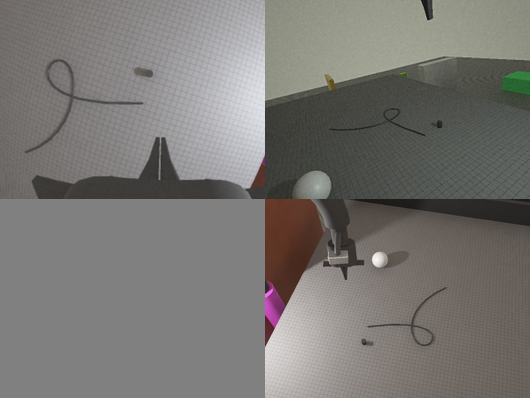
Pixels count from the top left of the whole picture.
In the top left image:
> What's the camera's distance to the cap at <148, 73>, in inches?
16.1 inches
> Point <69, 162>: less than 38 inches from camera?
Yep
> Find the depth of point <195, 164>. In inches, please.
17.2 inches
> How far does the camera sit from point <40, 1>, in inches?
17.6 inches
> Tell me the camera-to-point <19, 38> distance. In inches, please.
18.3 inches
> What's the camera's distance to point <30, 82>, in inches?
18.5 inches
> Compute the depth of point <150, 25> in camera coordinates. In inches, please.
16.5 inches
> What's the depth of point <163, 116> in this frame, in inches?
17.1 inches
